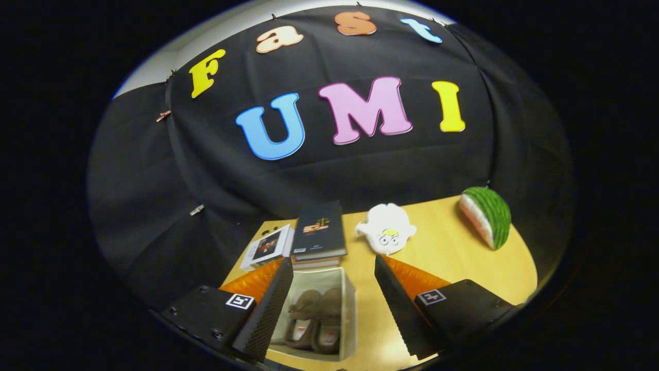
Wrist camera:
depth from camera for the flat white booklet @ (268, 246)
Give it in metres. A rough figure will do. 0.57
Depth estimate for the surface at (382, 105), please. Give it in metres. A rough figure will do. 0.62
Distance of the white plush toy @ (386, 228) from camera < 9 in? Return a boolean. False
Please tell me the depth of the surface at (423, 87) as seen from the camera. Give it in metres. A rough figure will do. 0.54
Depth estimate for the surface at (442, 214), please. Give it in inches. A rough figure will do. 24
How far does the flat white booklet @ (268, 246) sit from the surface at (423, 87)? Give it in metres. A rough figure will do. 1.02
